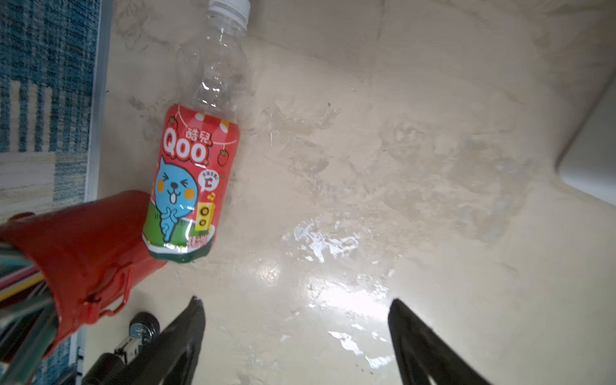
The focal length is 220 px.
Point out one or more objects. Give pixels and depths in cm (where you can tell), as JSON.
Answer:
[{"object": "clear plastic bottle", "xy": [186, 180]}, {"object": "red pencil cup", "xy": [76, 240], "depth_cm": 15.4}]

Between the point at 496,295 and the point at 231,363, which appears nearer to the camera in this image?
the point at 496,295

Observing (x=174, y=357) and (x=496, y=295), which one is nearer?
(x=174, y=357)

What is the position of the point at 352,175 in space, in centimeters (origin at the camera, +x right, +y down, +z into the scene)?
(5.3, -1.1, 21.3)

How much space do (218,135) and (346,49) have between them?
0.135m

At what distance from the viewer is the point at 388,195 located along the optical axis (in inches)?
8.35

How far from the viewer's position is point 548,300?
0.692 ft

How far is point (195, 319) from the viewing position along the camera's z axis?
85mm

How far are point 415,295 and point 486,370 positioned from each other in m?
0.110

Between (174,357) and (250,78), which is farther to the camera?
(250,78)

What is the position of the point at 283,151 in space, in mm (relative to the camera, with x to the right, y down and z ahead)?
(-15, -33, 216)

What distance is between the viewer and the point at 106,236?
172mm

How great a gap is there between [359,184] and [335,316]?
0.142 metres

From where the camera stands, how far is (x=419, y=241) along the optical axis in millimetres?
216

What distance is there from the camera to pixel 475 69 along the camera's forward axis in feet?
0.613

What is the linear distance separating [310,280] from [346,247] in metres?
0.053

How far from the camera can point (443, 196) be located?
207 millimetres

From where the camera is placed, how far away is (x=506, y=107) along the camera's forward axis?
18.9cm
